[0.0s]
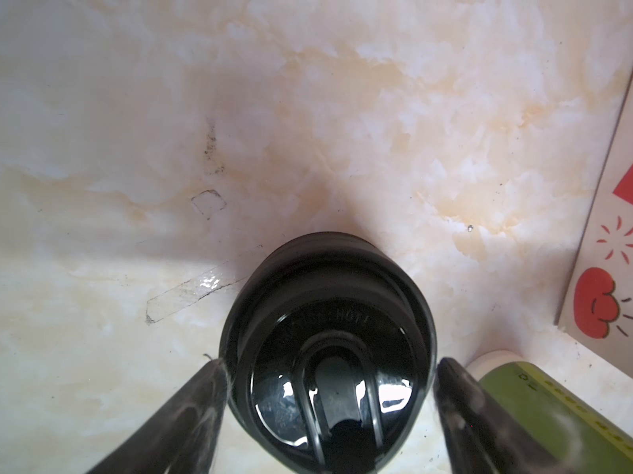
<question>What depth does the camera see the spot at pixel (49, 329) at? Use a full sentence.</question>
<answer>The distance between the camera and the spot at pixel (49, 329) comes out to 13.8 centimetres.</answer>
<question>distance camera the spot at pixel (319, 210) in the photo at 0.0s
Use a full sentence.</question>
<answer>Looking through the camera, the spot at pixel (319, 210) in the photo at 0.0s is about 13.6 centimetres away.</answer>
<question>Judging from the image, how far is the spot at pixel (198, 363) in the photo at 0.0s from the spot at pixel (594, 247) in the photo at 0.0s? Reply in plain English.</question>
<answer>Straight-line distance, the spot at pixel (198, 363) in the photo at 0.0s to the spot at pixel (594, 247) in the photo at 0.0s: 24.5 centimetres.</answer>
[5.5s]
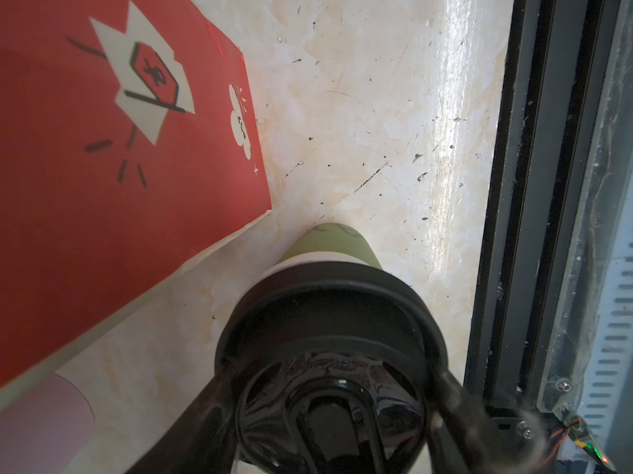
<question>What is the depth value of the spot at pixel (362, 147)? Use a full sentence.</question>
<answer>The distance between the lens and the spot at pixel (362, 147) is 19.6 centimetres.</answer>
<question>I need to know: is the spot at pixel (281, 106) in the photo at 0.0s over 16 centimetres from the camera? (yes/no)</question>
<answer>No.</answer>
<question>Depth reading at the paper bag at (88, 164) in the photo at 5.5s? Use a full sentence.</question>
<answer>The paper bag at (88, 164) in the photo at 5.5s has a depth from the camera of 6.0 centimetres.</answer>
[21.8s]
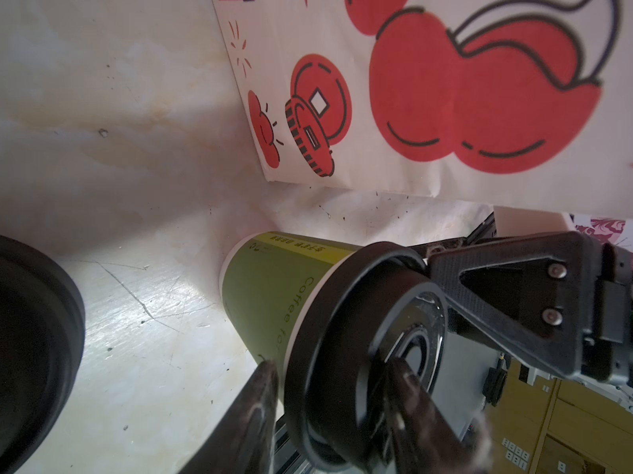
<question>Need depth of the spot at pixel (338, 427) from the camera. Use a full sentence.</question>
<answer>The scene depth at the spot at pixel (338, 427) is 8.8 centimetres.</answer>
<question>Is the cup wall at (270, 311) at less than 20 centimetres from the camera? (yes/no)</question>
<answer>Yes.</answer>
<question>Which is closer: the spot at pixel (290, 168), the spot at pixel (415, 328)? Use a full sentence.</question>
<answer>Comparing how far the spot at pixel (290, 168) and the spot at pixel (415, 328) are from the camera, the nearer is the spot at pixel (415, 328).</answer>
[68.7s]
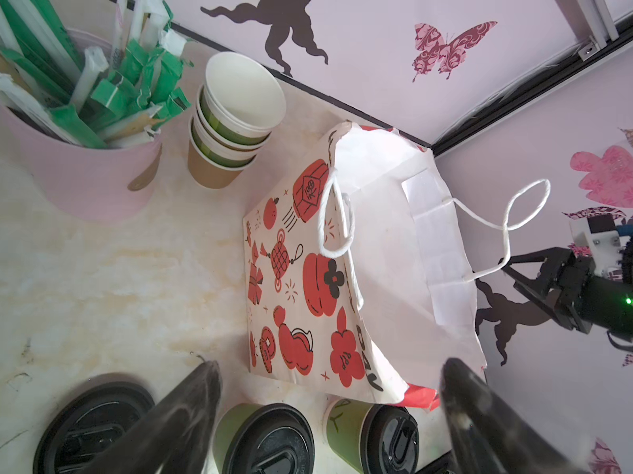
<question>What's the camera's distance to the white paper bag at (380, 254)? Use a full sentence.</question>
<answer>The distance between the camera and the white paper bag at (380, 254) comes out to 34.3 centimetres.</answer>
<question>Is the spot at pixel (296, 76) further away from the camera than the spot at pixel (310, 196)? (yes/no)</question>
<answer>Yes.</answer>
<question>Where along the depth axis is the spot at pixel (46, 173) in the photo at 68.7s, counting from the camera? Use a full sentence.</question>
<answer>From where the picture was taken, the spot at pixel (46, 173) in the photo at 68.7s is about 24.3 centimetres away.</answer>
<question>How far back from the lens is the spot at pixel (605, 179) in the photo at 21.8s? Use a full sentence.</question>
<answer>By my estimate, the spot at pixel (605, 179) in the photo at 21.8s is 6.0 centimetres from the camera.</answer>
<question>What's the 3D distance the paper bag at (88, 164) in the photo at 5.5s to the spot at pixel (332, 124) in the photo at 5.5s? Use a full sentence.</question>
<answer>Going straight from the paper bag at (88, 164) in the photo at 5.5s to the spot at pixel (332, 124) in the photo at 5.5s covers 16.1 centimetres.</answer>
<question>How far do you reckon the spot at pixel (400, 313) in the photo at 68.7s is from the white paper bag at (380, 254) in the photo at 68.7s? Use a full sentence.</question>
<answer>Measured point to point, the spot at pixel (400, 313) in the photo at 68.7s and the white paper bag at (380, 254) in the photo at 68.7s are 7.2 centimetres apart.</answer>
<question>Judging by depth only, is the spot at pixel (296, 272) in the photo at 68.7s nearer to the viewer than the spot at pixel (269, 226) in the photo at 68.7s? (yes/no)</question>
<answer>Yes.</answer>
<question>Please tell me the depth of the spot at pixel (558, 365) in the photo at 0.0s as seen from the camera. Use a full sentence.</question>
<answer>In camera coordinates, the spot at pixel (558, 365) in the photo at 0.0s has a depth of 20.0 centimetres.</answer>
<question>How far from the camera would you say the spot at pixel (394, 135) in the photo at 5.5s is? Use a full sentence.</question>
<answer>The depth of the spot at pixel (394, 135) in the photo at 5.5s is 19.2 centimetres.</answer>
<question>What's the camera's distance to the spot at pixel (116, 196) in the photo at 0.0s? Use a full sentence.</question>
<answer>By my estimate, the spot at pixel (116, 196) in the photo at 0.0s is 12.2 centimetres from the camera.</answer>
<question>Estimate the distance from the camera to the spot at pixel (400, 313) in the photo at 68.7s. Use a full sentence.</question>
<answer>Looking through the camera, the spot at pixel (400, 313) in the photo at 68.7s is about 31.5 centimetres away.</answer>
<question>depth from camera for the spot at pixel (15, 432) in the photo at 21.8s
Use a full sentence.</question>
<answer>The camera sees the spot at pixel (15, 432) in the photo at 21.8s at a depth of 9.9 centimetres.</answer>
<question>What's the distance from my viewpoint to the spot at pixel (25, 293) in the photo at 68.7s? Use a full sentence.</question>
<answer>The spot at pixel (25, 293) in the photo at 68.7s sits 27.9 centimetres from the camera.</answer>
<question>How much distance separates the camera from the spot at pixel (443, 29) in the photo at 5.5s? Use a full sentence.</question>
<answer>The estimated depth of the spot at pixel (443, 29) in the photo at 5.5s from the camera is 17.0 centimetres.</answer>
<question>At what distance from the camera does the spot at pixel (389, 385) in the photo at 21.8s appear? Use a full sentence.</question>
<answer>The distance between the lens and the spot at pixel (389, 385) in the photo at 21.8s is 8.8 centimetres.</answer>
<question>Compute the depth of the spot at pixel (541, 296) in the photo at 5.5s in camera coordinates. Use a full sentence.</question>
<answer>The distance between the lens and the spot at pixel (541, 296) in the photo at 5.5s is 21.7 centimetres.</answer>
